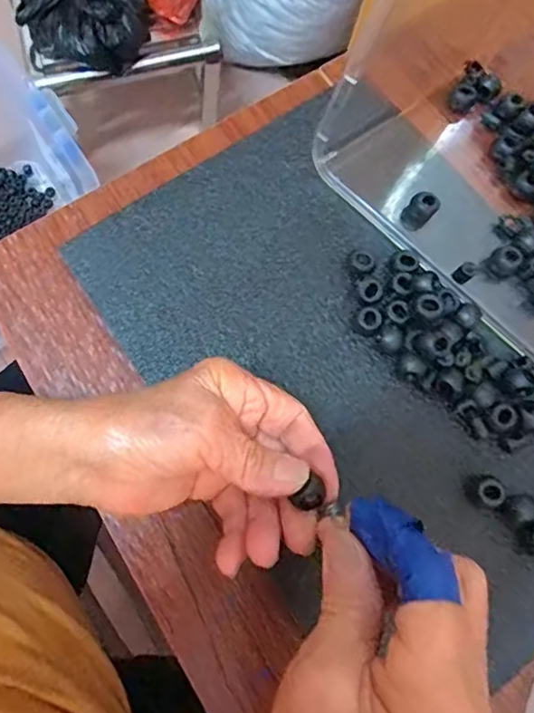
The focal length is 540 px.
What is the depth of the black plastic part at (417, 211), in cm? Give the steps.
Opposite edges: (433, 194), (404, 227)
Actual size ≈ 2.8 cm
Size in the image = √((433 - 404)² + (227 - 194)²) = 44 px
Depth = focal length × actual size / size in the image = 540 × 2.8 / 44 = 34.4 cm
